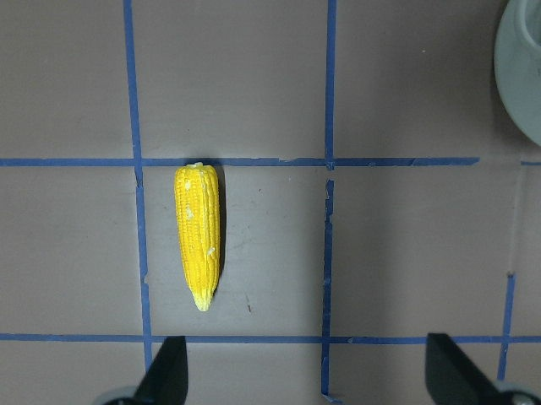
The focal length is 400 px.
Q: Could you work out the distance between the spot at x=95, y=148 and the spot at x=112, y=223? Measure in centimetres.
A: Roughly 8.3 cm.
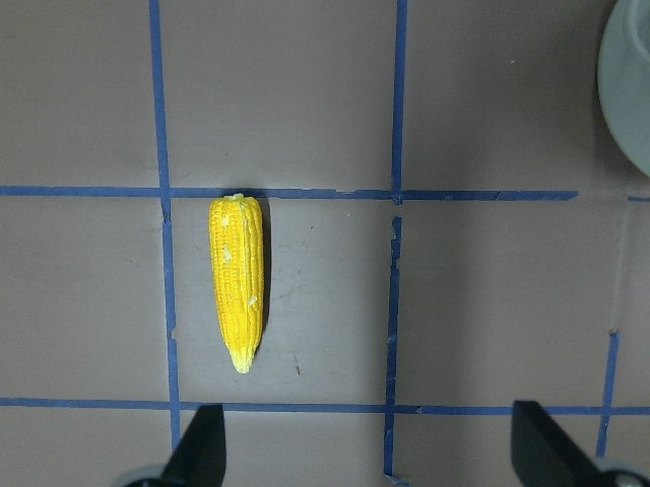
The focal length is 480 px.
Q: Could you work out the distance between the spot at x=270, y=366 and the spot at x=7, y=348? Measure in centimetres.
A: Roughly 25.5 cm.
